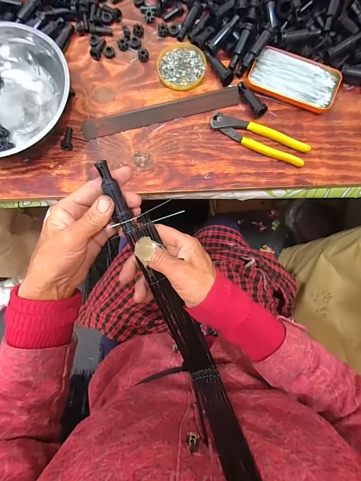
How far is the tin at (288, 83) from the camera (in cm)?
42.3
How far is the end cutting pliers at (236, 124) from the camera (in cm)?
41.8
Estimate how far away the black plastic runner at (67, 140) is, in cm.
42.9
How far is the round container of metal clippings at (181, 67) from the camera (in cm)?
44.6
